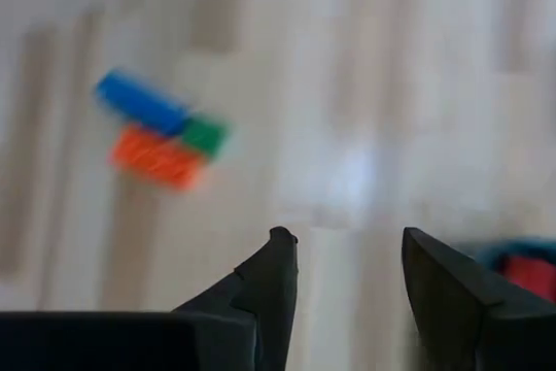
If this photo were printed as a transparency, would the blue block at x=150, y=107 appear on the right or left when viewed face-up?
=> Left.
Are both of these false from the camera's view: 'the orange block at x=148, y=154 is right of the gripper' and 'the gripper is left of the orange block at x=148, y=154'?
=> Yes.
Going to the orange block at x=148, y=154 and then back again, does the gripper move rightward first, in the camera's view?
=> No.
